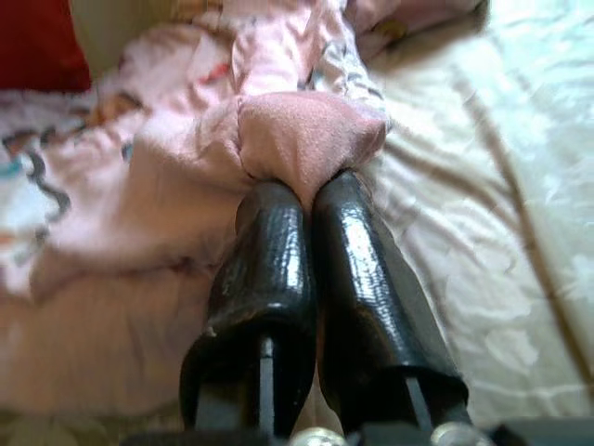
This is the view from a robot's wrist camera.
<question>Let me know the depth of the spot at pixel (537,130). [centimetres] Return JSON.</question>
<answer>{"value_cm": 38}</answer>
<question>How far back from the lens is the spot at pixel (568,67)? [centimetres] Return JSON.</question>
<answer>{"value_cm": 46}</answer>
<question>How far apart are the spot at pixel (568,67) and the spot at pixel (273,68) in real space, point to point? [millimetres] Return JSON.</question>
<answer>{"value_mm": 371}</answer>
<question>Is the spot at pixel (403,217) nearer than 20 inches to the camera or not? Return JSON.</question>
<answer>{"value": true}</answer>
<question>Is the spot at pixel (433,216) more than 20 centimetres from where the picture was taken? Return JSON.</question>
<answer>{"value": true}</answer>
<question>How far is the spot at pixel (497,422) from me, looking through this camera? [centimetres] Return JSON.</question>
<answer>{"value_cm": 21}</answer>
